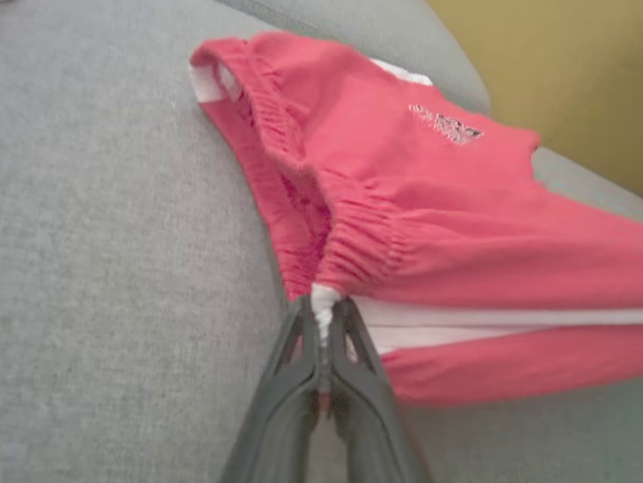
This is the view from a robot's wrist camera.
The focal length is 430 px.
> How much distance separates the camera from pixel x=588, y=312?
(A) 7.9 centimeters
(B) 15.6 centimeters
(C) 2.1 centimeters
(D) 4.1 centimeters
B
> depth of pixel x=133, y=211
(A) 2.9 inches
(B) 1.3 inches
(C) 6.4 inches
C
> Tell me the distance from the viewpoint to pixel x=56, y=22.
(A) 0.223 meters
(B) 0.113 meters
A
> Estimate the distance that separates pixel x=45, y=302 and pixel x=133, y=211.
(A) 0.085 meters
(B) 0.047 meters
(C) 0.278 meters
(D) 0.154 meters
B
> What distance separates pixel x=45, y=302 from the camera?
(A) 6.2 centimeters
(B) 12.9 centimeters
B
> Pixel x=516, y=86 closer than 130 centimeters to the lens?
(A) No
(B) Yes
B
